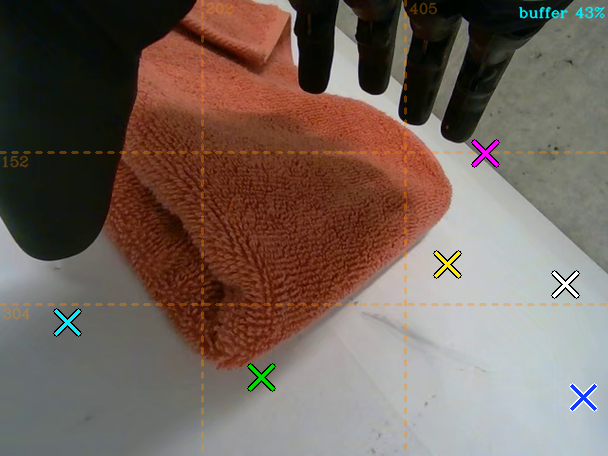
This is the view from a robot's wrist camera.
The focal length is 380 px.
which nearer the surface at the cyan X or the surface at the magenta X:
The surface at the cyan X
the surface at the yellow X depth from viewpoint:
24.8 cm
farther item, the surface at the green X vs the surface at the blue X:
The surface at the blue X
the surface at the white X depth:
36.8 cm
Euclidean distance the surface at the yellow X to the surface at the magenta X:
42.5 cm
